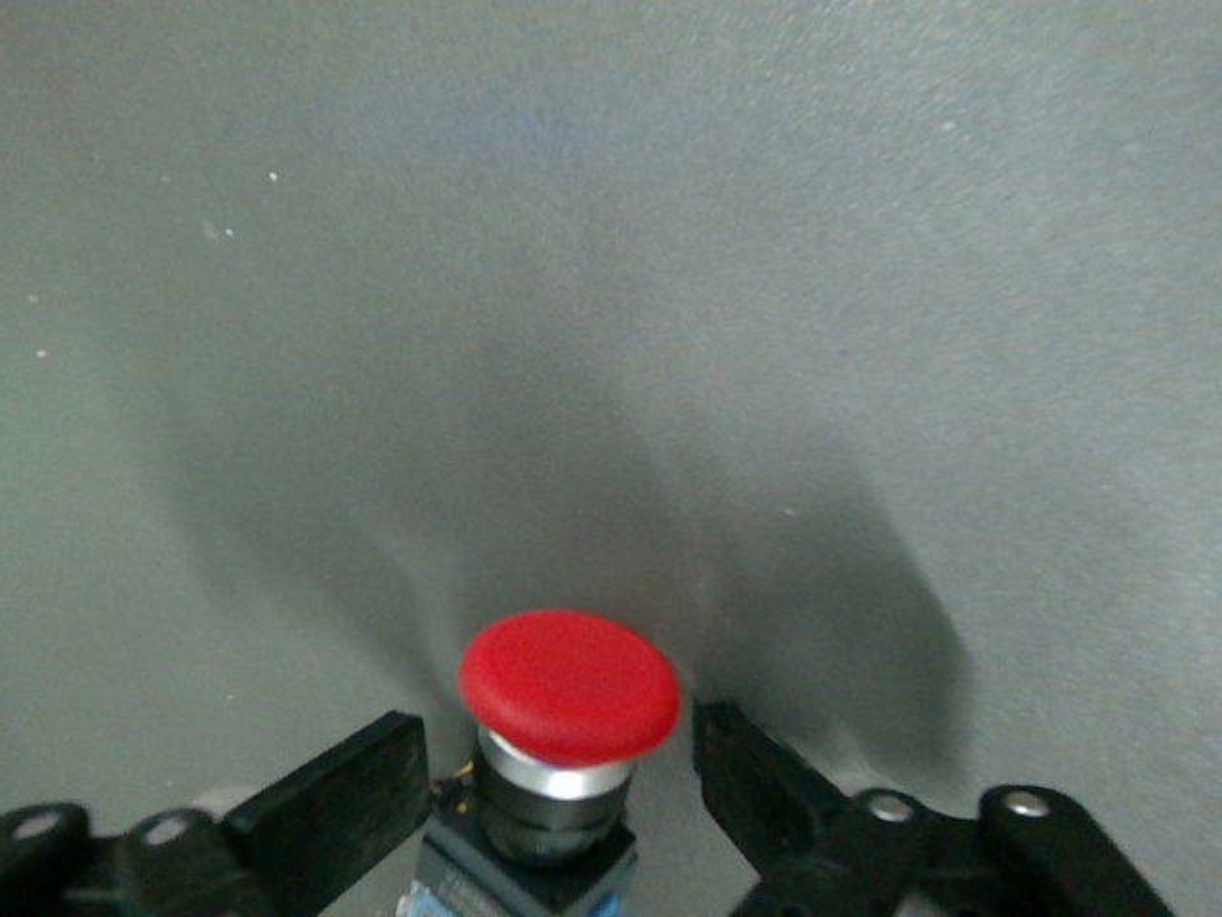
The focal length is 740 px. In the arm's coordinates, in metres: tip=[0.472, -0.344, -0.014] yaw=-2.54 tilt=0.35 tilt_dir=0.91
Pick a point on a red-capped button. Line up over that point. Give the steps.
Red-capped button: at (562, 682)
Going straight down, the gripper lands at: (570, 746)
Error right in the picture: about 0.013 m
Error up in the picture: about 0.033 m
Picture right, in the arm's axes = (cos(yaw), sin(yaw)) = (cos(-2.54), sin(-2.54)) = (-0.824, -0.566)
Picture up, in the arm's axes = (-sin(yaw), cos(yaw)) = (0.566, -0.824)
Move = error right * picture right + error up * picture up = 0.013 * (-0.824, -0.566) + 0.033 * (0.566, -0.824) = (0.008, -0.035) m
Goal = tip + move = (0.472, -0.344) + (0.008, -0.035) = (0.480, -0.379) m
Length of the move = sqrt(0.008^2 + (-0.035)^2) = 0.036 m
Lined up before moving (within 0.02 m)? 0.036 >= 0.02, so no
